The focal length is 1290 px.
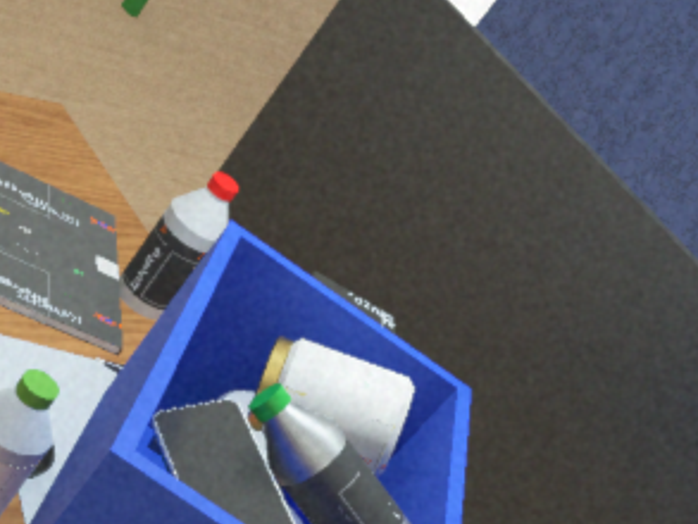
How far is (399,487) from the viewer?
1109 mm

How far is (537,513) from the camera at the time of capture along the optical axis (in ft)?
5.076

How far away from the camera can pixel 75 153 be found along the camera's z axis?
5.033ft

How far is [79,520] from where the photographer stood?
31.51 inches

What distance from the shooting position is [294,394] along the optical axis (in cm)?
104.0
